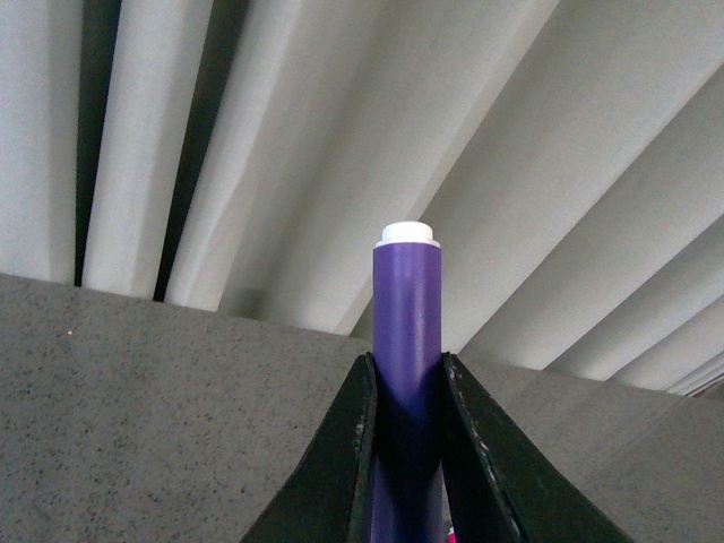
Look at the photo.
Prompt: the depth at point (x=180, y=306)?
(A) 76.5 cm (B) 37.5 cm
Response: B

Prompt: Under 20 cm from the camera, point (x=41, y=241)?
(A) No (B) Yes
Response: A

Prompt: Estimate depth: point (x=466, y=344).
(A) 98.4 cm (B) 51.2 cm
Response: B

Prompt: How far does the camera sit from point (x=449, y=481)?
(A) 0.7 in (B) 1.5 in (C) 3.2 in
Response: C

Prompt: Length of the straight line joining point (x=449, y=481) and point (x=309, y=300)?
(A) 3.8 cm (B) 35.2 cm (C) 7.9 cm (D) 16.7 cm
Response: B

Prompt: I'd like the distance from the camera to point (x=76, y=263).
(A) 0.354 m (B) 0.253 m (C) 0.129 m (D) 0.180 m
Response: A

